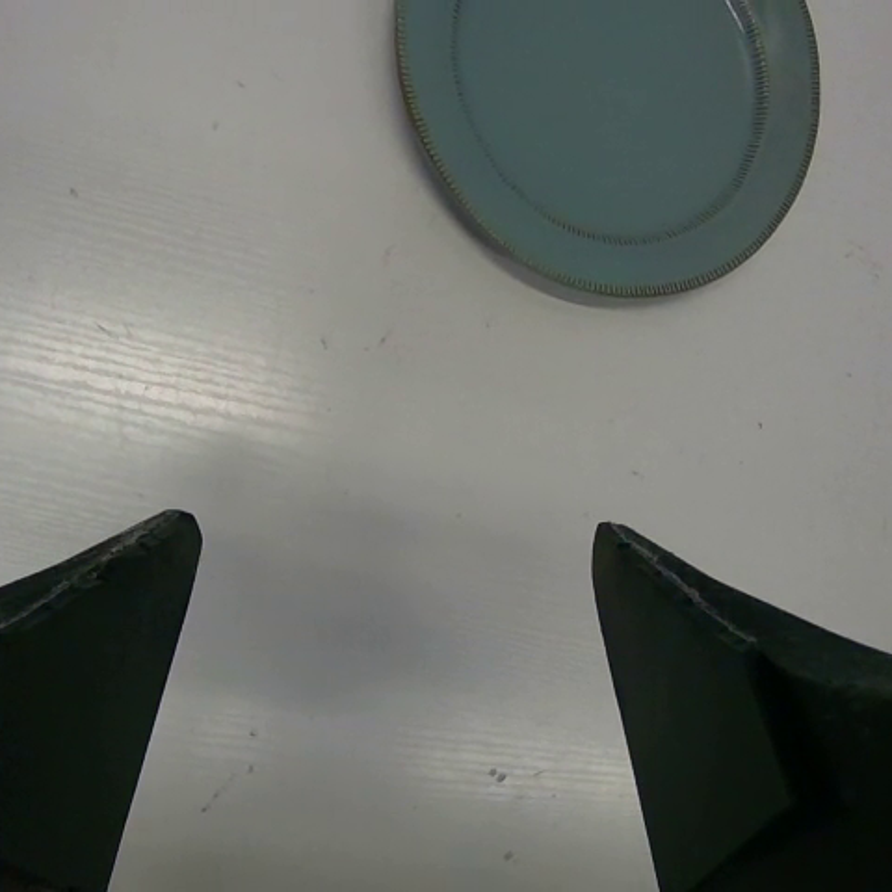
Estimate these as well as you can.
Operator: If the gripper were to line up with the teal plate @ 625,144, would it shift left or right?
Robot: right
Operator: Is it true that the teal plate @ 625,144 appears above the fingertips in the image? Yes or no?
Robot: yes
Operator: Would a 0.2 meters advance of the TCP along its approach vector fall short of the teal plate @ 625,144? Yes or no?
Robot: yes
